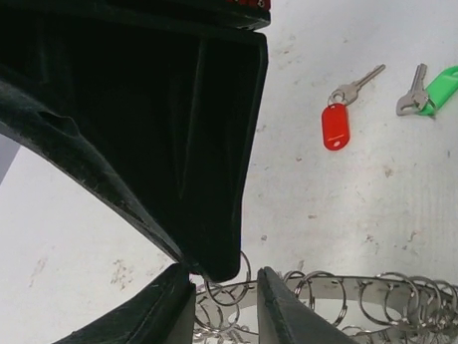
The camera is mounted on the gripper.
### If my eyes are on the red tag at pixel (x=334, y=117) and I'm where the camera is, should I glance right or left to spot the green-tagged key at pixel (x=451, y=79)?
right

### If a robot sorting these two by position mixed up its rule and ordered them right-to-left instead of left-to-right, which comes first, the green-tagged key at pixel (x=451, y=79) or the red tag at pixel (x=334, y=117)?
the green-tagged key

